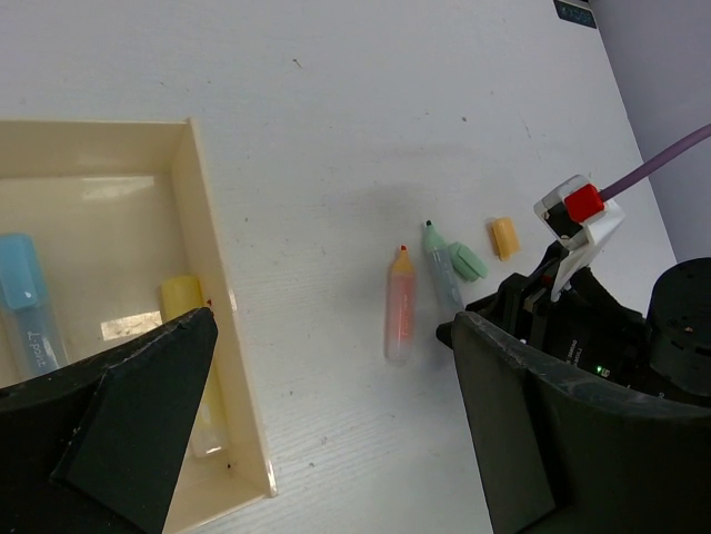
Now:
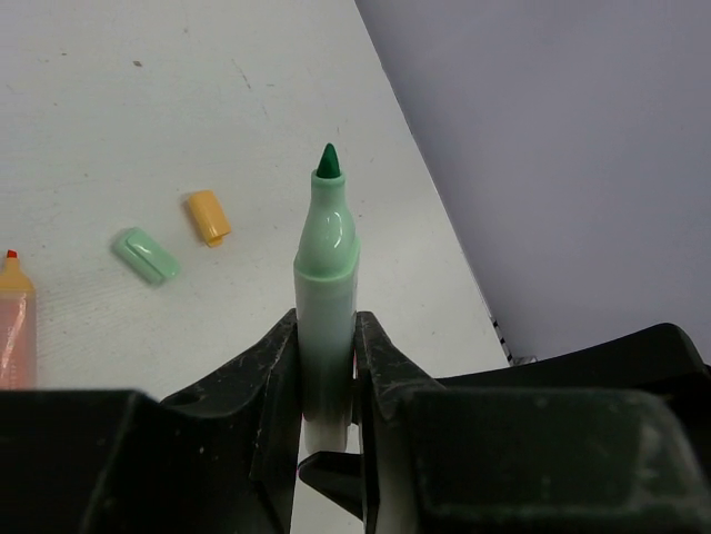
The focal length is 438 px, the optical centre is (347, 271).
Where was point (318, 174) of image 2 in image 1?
moved
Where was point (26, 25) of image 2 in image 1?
[410, 95]
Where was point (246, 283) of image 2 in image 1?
hidden
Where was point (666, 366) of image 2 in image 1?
moved
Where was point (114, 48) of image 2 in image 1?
[452, 108]
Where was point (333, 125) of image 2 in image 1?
[587, 169]
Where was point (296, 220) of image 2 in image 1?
hidden
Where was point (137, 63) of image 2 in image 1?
[463, 119]
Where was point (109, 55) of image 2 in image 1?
[449, 113]
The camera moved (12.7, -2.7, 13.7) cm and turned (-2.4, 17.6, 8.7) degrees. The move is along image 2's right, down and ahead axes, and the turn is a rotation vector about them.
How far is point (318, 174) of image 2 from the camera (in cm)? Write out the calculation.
In image 1: it moved, so can't triangulate
Depth by eye ≈ 9.4 cm
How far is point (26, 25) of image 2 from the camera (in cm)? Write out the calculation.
In image 1: (410, 95)
Lens distortion: small
Without the rotation = (410, 95) rotated by (2.4, -17.6, -8.7) degrees = (245, 73)
Parallax in x = 245 − 26 = 219 px
Pixels from centre = 245 − 347 = -102 px
Depth = (focal length × move right − pixels from centre × move ahead) ÷ parallax = (438 × 12.7 − (-102) × 13.7) ÷ 219 = (5562.6 − (-1397.4)) ÷ 219 = 6960 ÷ 219 = 31.8 cm
